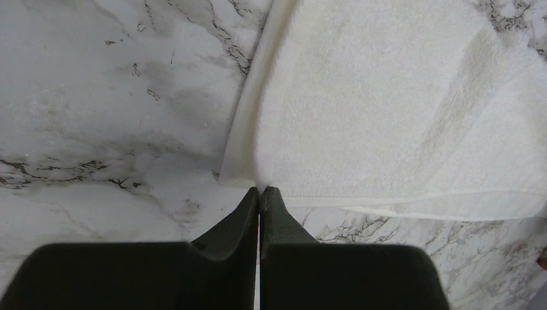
To line the gripper up with the white towel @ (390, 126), it needs to move 3.5 inches to the right.
The axial distance from the jaws to the white towel is 2.4 inches.
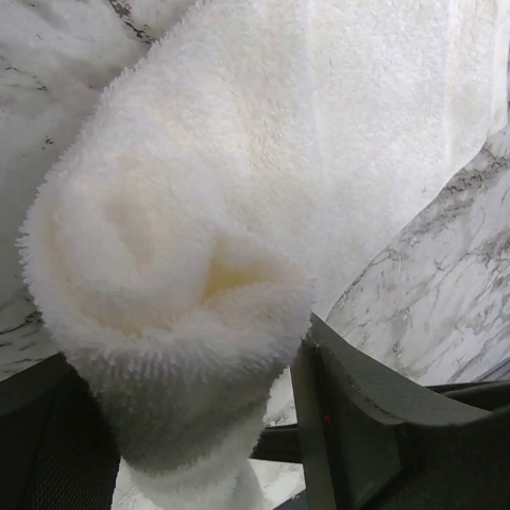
To line the gripper up with the towel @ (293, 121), it needs to move 1.1 inches to the right.
The axial distance from the jaws to the towel is 2.1 inches.
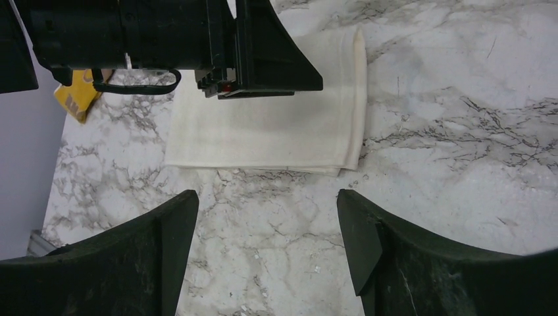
To line the gripper up with the white towel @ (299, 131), it needs to move 1.2 inches to the right.
The axial distance from the jaws to the white towel is 6.6 inches.
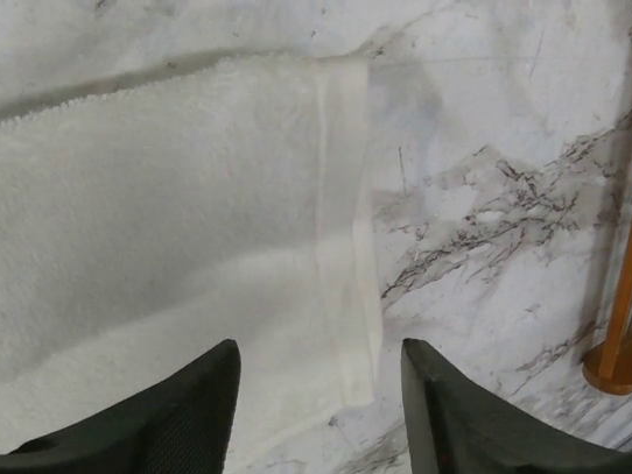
To line the gripper up with the white towel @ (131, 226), it needs to move 2.4 inches to the left.
The axial distance from the jaws to the white towel is 1.5 inches.
